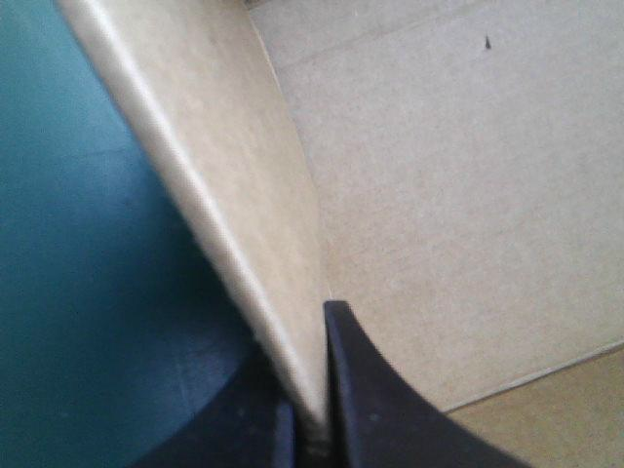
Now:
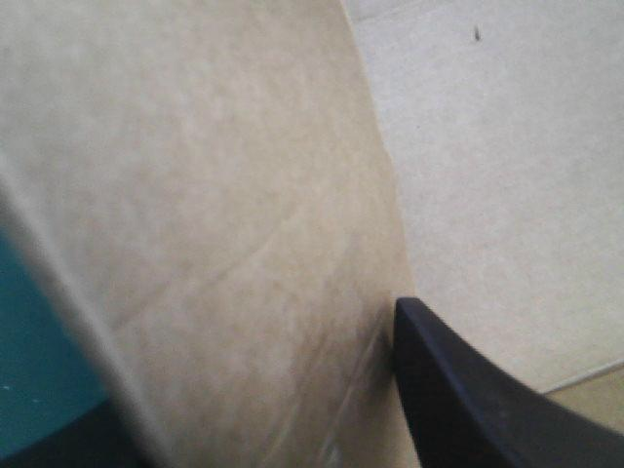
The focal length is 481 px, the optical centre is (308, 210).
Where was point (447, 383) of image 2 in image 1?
on the gripper
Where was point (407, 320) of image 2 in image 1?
on the gripper
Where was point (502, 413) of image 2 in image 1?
on the gripper
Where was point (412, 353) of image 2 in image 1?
on the gripper
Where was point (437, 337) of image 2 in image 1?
on the gripper
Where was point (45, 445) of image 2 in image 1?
on the gripper
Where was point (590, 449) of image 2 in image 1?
on the gripper
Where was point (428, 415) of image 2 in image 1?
on the gripper
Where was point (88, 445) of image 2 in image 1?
on the gripper
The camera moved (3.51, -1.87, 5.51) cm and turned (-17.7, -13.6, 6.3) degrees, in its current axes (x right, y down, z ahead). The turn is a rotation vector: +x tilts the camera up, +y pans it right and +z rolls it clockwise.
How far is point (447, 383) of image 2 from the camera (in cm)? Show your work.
In image 1: it moves with the camera, so can't triangulate
Depth by eye ≈ 8.1 cm
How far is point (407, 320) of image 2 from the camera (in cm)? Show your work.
In image 1: it moves with the camera, so can't triangulate
Depth by eye ≈ 10.5 cm
